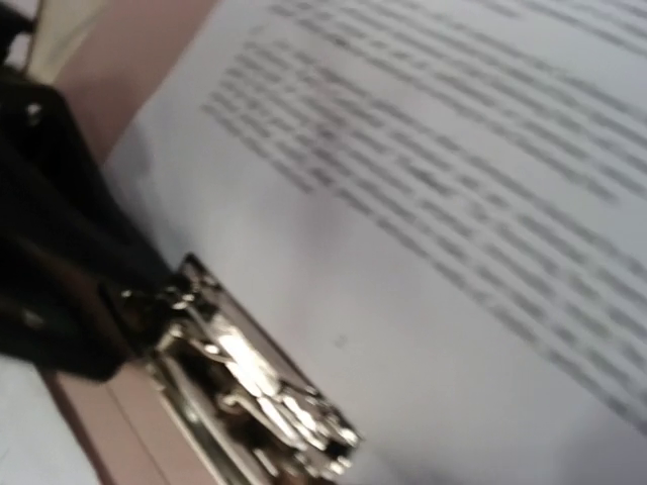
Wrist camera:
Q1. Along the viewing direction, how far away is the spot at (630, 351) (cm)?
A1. 8.3 cm

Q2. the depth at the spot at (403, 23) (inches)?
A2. 4.8 in

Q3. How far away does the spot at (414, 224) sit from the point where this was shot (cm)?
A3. 10.9 cm

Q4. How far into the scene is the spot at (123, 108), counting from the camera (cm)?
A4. 17.2 cm

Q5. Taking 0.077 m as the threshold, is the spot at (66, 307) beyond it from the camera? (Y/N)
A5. Y

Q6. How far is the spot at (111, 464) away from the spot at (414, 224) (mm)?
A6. 113 mm

